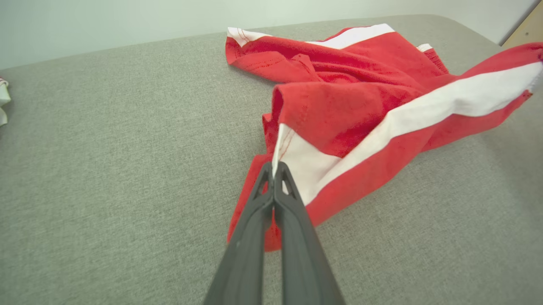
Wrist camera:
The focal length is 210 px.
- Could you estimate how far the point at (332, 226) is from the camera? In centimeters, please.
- 14.8 cm.
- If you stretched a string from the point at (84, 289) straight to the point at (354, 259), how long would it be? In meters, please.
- 0.167 m.
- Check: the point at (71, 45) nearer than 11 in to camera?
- No.
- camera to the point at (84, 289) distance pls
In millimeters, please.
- 114 mm.
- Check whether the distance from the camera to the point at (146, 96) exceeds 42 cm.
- No.
